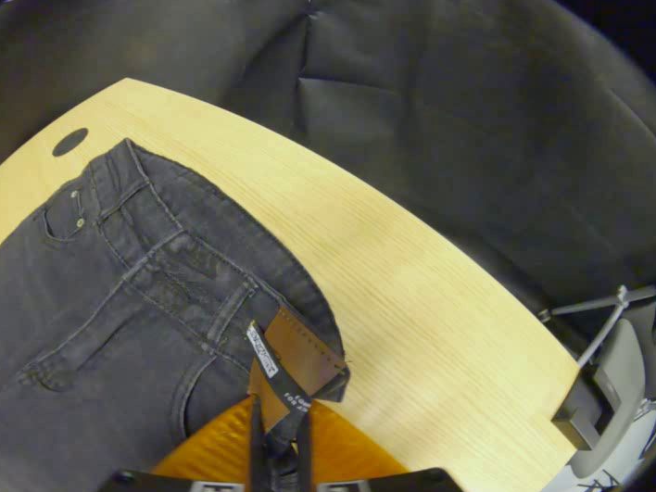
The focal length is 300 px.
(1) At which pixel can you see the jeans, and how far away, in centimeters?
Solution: (98,311), 14 centimetres
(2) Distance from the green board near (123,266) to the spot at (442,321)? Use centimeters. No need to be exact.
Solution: I can't tell, because I don't see any green board.
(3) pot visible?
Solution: No.
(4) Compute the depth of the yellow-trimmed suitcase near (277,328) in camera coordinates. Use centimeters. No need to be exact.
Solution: I can't tell, because I don't see any yellow-trimmed suitcase.
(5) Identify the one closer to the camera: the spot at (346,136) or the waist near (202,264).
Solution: The waist near (202,264).
